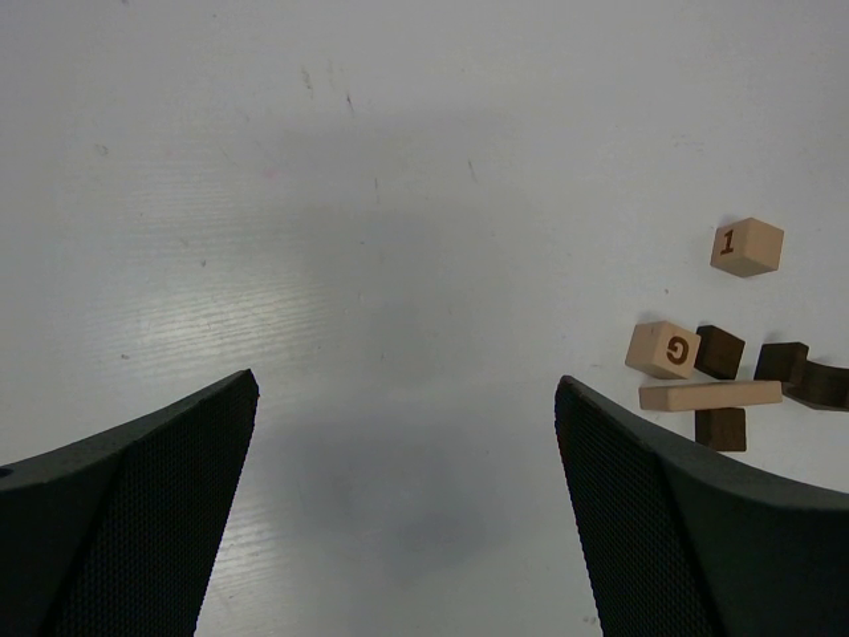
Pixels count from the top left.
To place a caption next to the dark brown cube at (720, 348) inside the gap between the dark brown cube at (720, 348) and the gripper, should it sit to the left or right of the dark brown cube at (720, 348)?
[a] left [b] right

a

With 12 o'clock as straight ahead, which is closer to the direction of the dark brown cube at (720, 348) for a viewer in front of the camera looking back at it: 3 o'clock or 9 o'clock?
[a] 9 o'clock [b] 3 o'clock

a

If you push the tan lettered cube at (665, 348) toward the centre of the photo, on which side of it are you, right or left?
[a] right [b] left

a

